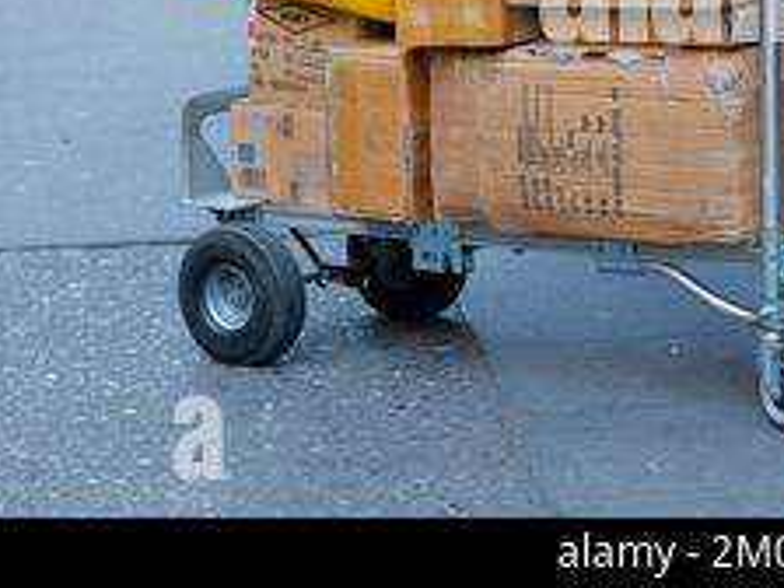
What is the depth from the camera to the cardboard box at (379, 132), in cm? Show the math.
Edge pixels: (377, 43), (380, 220)
Physical size parallel to the image plane: about 36.4 cm
Size in the image = sqrt((380 - 377)^2 + (220 - 43)^2) = 177 px
Focal length: about 5050 px
Depth = focal length * physical size / size in the image = 5050 * 36.4 / 177 = 1038.5 cm
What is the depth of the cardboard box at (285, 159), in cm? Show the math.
Edge pixels: (280, 102), (280, 205)
Physical size parallel to the image plane: about 22.1 cm
Size in the image = 205 - 102 = 103 px
Depth = focal length * physical size / size in the image = 5050 * 22.1 / 103 = 1083.5 cm
